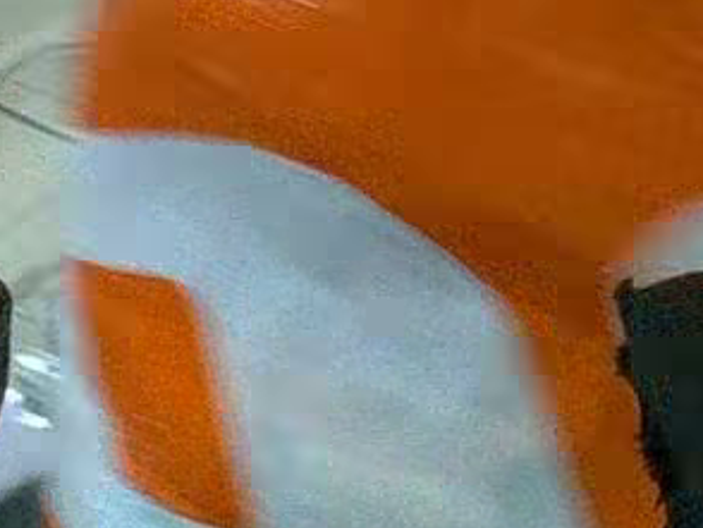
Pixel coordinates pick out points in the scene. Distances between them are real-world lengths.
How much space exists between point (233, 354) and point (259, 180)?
4.0cm

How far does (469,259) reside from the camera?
0.161 meters

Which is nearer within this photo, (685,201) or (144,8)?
(685,201)

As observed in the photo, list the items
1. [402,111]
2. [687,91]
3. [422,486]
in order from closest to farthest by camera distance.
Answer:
[687,91] → [402,111] → [422,486]

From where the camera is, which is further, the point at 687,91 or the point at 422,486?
the point at 422,486

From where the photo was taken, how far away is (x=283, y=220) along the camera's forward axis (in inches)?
7.04

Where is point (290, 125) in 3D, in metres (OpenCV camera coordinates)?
(-0.011, -0.025, 0.169)

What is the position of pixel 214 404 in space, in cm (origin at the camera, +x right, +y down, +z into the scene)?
(-3.0, 3.0, 20.6)

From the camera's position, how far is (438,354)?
0.172m

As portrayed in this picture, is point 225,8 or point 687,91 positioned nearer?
point 687,91

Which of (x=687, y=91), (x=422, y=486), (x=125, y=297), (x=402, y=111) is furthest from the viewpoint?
(x=125, y=297)

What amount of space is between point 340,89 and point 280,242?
3.5 centimetres

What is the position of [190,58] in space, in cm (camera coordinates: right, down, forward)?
(-3.1, -3.9, 17.9)

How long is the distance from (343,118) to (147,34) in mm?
50

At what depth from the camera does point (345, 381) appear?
0.184 m

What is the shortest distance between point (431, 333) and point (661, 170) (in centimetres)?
5.0

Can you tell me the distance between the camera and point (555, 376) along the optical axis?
16.3cm

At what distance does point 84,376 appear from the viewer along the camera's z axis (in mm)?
240

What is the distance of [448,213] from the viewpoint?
0.522ft

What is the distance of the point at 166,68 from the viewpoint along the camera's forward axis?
0.184 metres

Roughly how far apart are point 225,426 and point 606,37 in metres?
0.115

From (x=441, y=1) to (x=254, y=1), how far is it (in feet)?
0.123

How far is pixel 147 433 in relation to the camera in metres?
0.223
